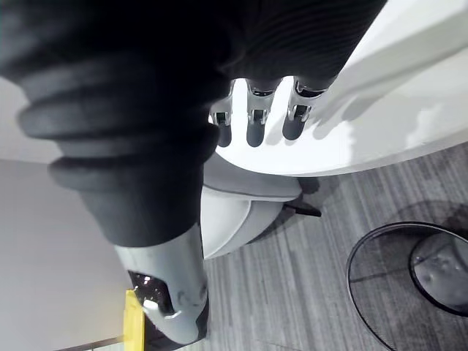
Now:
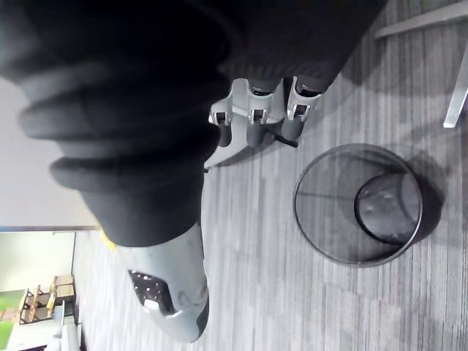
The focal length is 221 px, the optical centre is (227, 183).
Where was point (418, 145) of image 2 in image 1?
[456, 200]
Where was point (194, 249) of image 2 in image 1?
on the gripper
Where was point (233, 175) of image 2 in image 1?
[258, 253]
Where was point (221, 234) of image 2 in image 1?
[259, 324]
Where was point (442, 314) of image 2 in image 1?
out of view
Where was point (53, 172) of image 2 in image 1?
on the gripper
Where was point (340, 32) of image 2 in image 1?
on the gripper
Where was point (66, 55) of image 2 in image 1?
on the gripper
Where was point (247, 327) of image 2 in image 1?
out of view
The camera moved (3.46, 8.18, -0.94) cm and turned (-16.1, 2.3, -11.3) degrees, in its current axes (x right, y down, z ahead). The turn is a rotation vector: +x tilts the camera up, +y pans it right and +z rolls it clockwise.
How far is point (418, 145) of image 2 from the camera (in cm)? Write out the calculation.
In image 1: (456, 200)
Lens distortion: small
Corrected for the turn = (456, 200) rotated by (16.1, -2.3, 11.3) degrees = (435, 180)
Disparity in y = 180 - 145 = 35 px
Pixels from centre = 180 - 183 = -3 px
Depth = (focal length * move down - pixels from centre * move ahead) / disparity = (221 * 8.18 - (-3) * (-0.94)) / 35 = (1807.78 - 2.82) / 35 = 1804.96 / 35 = 51.6 cm
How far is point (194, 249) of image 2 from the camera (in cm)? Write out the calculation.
In image 1: it moves with the camera, so can't triangulate
Estimated depth: about 6.8 cm
